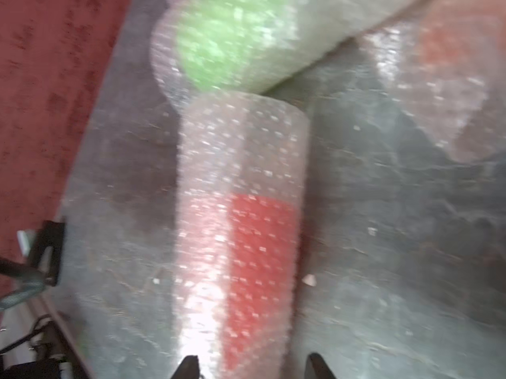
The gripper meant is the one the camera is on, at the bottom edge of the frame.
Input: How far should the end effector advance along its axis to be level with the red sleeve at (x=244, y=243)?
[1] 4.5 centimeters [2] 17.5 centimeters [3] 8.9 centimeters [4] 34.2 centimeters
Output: [3] 8.9 centimeters
